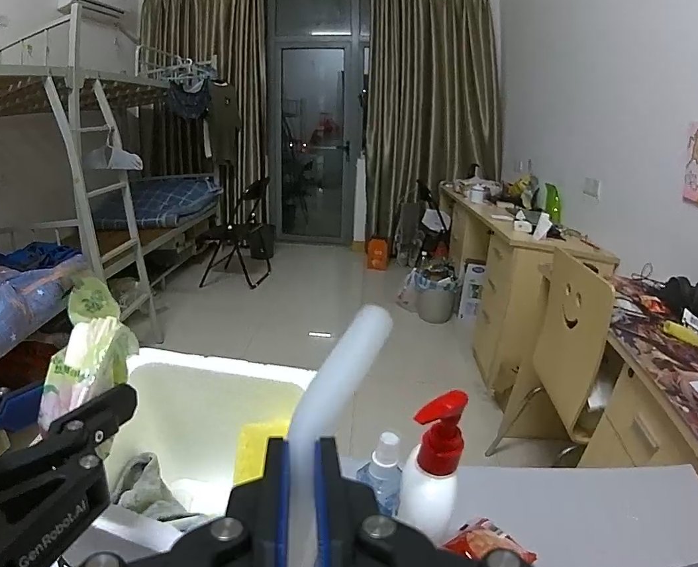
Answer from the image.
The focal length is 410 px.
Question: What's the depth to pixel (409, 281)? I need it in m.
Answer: About 2.60 m from the camera.

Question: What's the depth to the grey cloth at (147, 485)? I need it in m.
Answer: About 0.26 m from the camera.

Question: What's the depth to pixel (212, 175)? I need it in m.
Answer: About 3.46 m from the camera.

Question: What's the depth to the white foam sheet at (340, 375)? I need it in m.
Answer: About 0.13 m from the camera.

